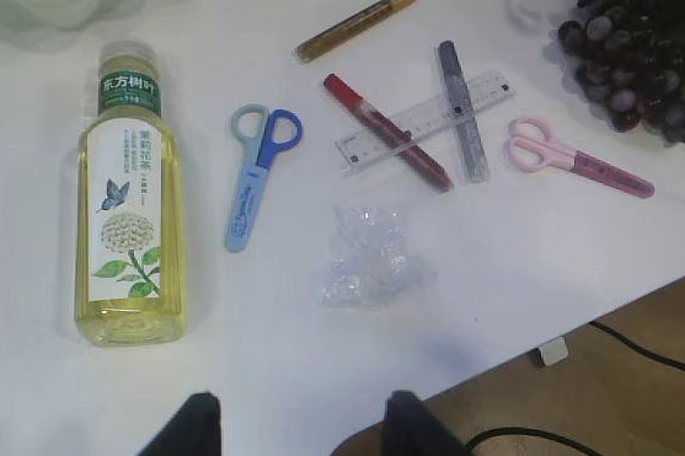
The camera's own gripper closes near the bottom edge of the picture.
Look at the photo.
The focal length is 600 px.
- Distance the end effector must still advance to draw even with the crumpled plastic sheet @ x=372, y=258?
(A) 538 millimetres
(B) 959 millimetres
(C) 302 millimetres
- (C) 302 millimetres
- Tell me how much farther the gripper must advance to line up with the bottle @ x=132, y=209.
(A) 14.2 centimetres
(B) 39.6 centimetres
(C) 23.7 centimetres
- (C) 23.7 centimetres
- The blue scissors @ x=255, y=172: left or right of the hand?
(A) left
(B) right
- (A) left
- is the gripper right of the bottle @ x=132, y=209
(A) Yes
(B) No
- (A) Yes
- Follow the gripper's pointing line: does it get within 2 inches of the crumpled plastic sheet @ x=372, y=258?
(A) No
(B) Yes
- (A) No
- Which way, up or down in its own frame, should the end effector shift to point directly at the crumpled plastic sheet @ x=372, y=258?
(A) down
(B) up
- (A) down
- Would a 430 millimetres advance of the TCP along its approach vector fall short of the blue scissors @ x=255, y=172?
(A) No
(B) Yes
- (A) No
